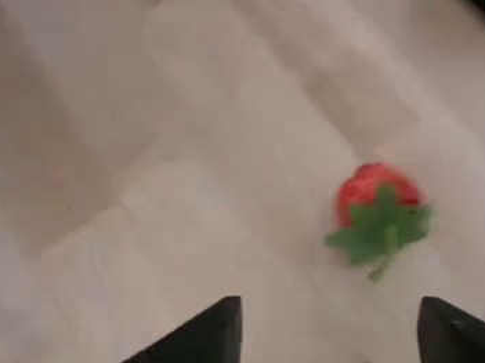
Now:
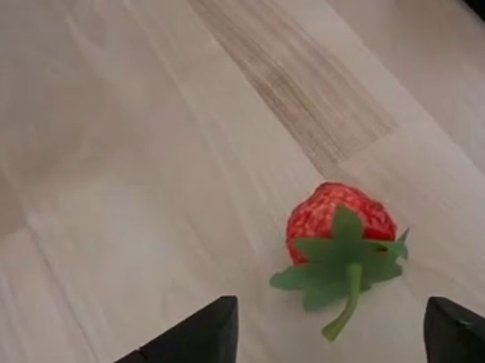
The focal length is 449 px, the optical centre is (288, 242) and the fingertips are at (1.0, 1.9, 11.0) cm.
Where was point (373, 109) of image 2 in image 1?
[403, 104]
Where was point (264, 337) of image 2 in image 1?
[317, 285]
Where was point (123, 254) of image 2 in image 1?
[199, 224]
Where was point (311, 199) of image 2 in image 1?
[355, 176]
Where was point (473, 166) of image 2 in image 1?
out of view
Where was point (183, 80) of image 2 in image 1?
[243, 83]
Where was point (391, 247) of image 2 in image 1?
[421, 212]
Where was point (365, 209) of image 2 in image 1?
[400, 183]
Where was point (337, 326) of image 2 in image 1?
[376, 276]
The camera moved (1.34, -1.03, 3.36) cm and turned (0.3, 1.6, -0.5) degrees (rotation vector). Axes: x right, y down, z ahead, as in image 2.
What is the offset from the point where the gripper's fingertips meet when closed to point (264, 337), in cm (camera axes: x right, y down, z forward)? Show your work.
Match in image 1: (317, 285)
Lens distortion: small
With the camera's turn undone = (317, 285) rotated by (-0.3, -1.6, 0.5) degrees = (304, 288)
Shift in y = 288 - 337 = -49 px
Pixels from centre = 288 - 242 = 46 px
Depth = (focal length × move down - pixels from centre × move ahead) / shift = (449 × (-1.03) - 46 × 3.36) / (-49) = (-462.47 - 154.56) / (-49) = -617.03 / (-49) = 12.6 cm
Right of the camera = (x - centre x) × depth / focal length = (264 - 288) × 12.6 / 449 = -0.7 cm
Down from the camera = (y - centre y) × depth / focal length = (337 - 242) × 12.6 / 449 = 2.7 cm
Offset = (right, down, depth) - fingertips = (-0.7, 2.7, 12.6) - (1.0, 1.9, 11.0) = (-1.7, 0.8, 1.6) cm
Between the fingers? maybe
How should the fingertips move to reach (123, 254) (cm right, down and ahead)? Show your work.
Match in image 1: (199, 224)
Lens distortion: small
With the camera's turn undone = (199, 224) rotated by (-0.3, -1.6, 0.5) degrees = (186, 225)
Shift in x = 186 - 123 = 63 px
Pixels from centre = 186 - 288 = -102 px
Depth = (focal length × move right - pixels from centre × move ahead) / shift = (449 × 1.34 - (-102) × 3.36) / 63 = (601.66 - (-342.72)) / 63 = 944.38 / 63 = 15.0 cm
Right of the camera = (x - centre x) × depth / focal length = (123 - 288) × 15.0 / 449 = -5.5 cm
Down from the camera = (y - centre y) × depth / focal length = (254 - 242) × 15.0 / 449 = 0.4 cm
Offset = (right, down, depth) - fingertips = (-5.5, 0.4, 15.0) - (1.0, 1.9, 11.0) = (-6.5, -1.5, 4.0) cm
Between the fingers? no
